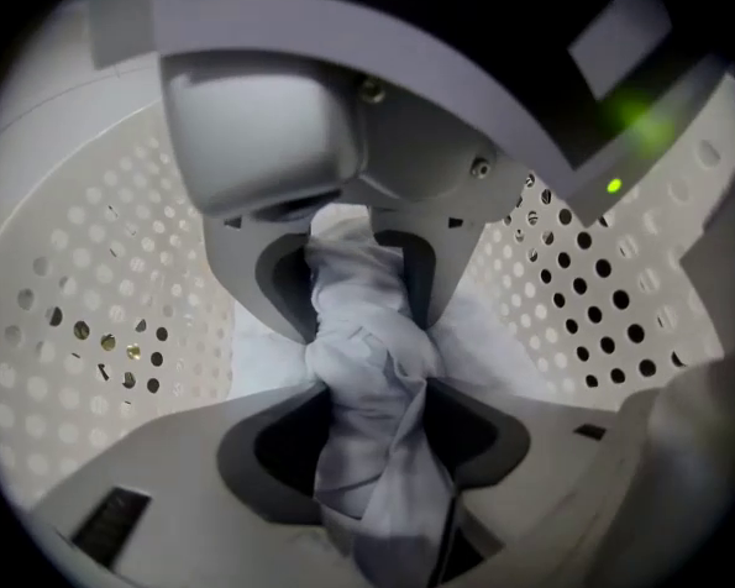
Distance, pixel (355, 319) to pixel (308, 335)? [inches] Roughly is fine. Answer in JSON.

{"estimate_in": 2}

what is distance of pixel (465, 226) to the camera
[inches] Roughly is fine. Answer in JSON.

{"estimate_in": 3}

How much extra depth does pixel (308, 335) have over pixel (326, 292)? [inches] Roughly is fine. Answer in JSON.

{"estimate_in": 1}

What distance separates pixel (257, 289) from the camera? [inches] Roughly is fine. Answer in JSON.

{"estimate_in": 4}

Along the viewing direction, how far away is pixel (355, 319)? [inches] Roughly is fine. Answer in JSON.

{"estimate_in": 3}

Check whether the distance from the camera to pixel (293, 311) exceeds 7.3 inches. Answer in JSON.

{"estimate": false}

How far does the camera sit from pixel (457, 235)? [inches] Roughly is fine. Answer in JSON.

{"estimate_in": 3}

